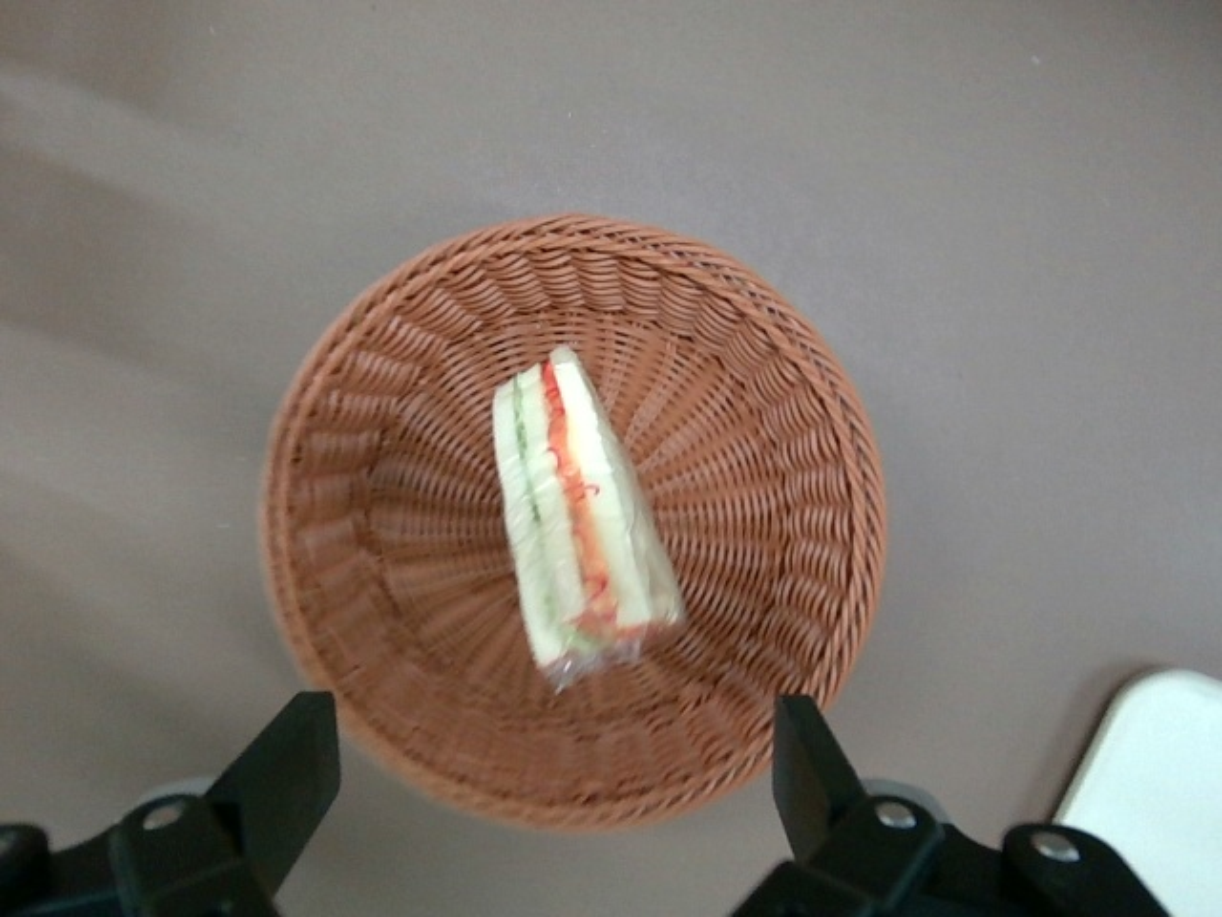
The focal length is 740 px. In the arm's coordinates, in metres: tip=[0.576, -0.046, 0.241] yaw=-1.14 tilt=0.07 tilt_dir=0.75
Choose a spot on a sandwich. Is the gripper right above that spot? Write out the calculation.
Sandwich: at (575, 505)
Where the gripper would land: (589, 576)
Offset right in the image ≈ -0.006 m
Offset up in the image ≈ 0.024 m
Image right, in the arm's axes = (cos(yaw), sin(yaw)) = (cos(-1.14), sin(-1.14)) = (0.418, -0.909)
Image up, in the arm's axes = (-sin(yaw), cos(yaw)) = (0.909, 0.418)
Move = offset right × image right + offset up × image up = -0.006 × (0.418, -0.909) + 0.024 × (0.909, 0.418) = (0.019, 0.015) m
Goal = tip + move = (0.576, -0.046) + (0.019, 0.015) = (0.595, -0.031) m
Length of the move = √(0.019² + 0.015²) = 0.024 m
Lined up (within 0.02 m)? 0.024 ≥ 0.02, so no
